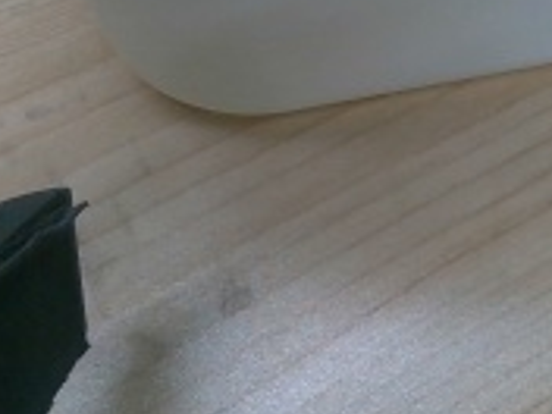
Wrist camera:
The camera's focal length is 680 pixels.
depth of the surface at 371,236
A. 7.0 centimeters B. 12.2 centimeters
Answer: B
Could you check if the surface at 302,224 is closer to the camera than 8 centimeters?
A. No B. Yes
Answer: A
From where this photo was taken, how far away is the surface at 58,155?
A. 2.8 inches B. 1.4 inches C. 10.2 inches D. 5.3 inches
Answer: D
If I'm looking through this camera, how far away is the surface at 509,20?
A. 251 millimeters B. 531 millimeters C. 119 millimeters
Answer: C
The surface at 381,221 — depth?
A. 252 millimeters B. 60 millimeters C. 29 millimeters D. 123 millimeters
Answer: D
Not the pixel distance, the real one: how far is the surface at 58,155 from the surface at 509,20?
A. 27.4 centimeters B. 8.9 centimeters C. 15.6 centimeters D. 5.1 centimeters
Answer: B
